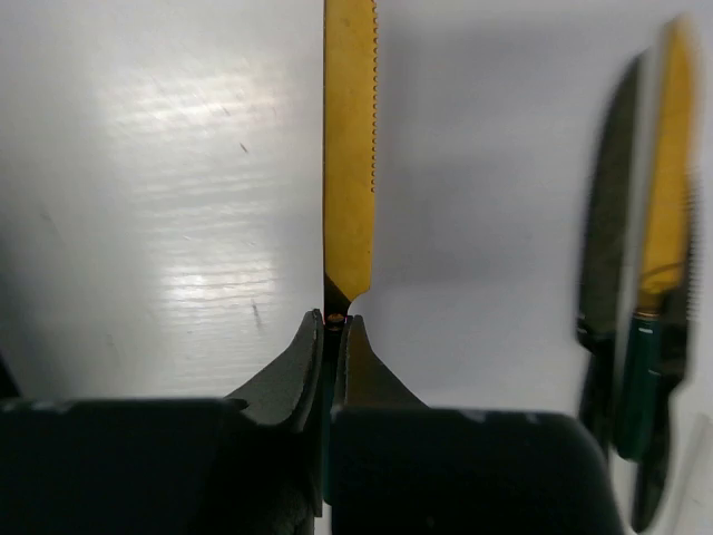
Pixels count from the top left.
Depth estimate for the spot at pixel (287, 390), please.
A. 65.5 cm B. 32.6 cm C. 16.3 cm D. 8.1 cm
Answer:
D
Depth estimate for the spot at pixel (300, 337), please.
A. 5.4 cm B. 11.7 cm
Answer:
B
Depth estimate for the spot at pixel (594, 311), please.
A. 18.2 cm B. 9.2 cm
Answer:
A
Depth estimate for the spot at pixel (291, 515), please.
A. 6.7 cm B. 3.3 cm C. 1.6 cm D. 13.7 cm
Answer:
A
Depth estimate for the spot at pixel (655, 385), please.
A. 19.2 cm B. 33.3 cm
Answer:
A
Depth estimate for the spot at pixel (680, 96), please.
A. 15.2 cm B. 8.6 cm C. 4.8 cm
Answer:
A
